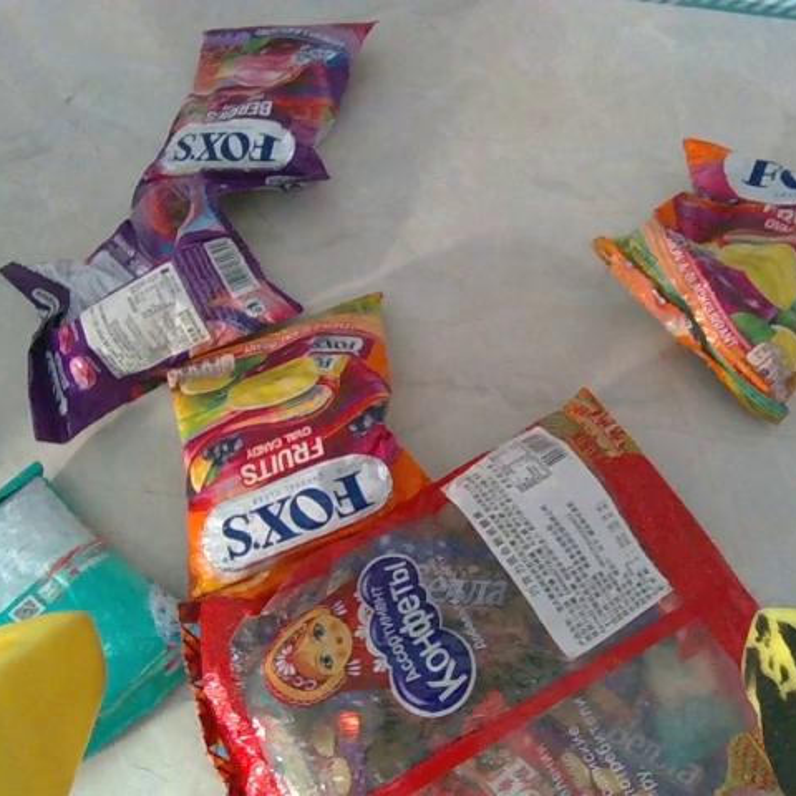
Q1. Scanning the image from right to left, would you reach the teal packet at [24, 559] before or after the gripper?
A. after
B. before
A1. A.

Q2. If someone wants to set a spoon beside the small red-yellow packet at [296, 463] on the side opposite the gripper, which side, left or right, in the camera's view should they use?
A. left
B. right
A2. A.

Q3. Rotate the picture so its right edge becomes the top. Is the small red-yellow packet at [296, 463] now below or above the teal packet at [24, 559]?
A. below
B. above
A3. B.

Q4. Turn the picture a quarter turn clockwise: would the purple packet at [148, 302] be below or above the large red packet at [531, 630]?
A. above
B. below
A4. A.

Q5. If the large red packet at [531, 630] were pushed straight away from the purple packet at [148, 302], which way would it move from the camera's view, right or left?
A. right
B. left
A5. A.

